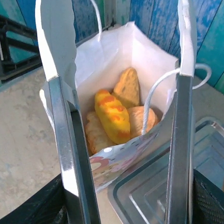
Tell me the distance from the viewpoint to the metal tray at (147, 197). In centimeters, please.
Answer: ~44.0 cm
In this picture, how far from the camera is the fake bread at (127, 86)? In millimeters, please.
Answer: ~416 mm
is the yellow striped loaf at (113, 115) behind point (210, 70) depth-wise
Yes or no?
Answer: No
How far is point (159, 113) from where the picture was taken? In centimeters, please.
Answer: ~41.3 cm
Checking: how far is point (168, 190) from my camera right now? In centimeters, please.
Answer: ~7.5 cm
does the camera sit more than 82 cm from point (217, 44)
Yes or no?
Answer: No
